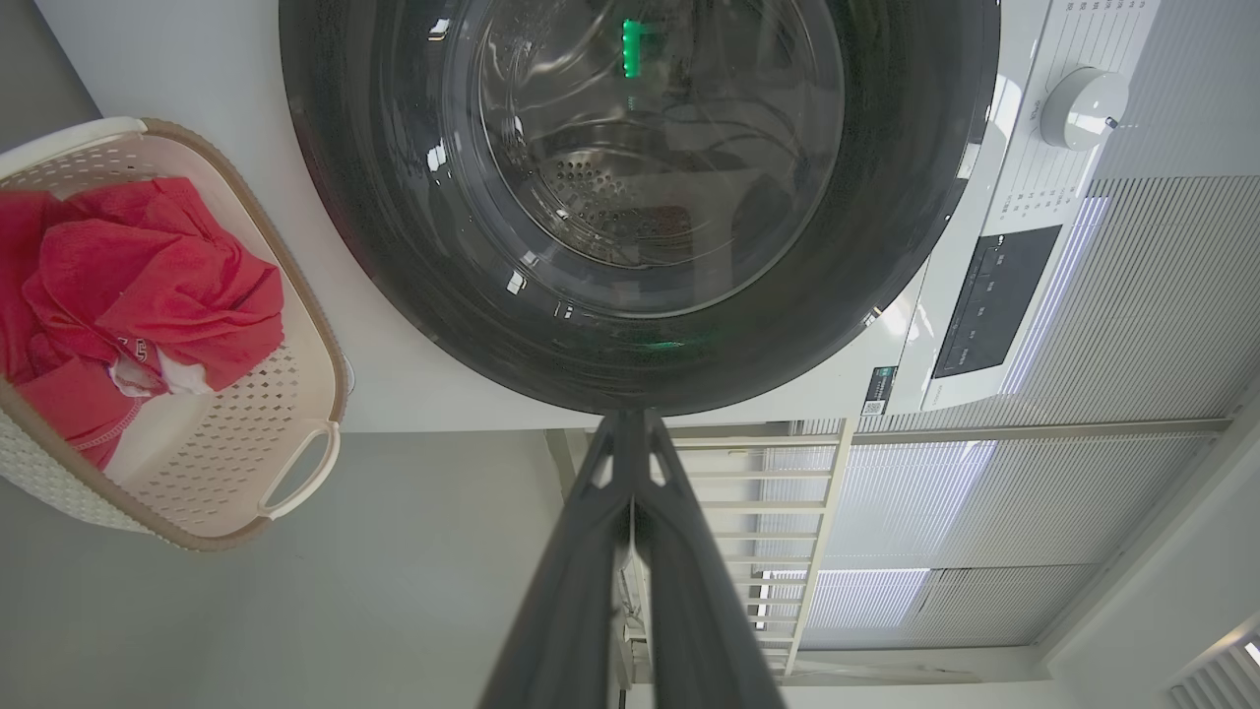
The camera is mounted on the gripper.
Tell me how long the dark panel is, end to end.
0.142 metres.
Which is the more distant of the dark panel and the dial?
The dark panel.
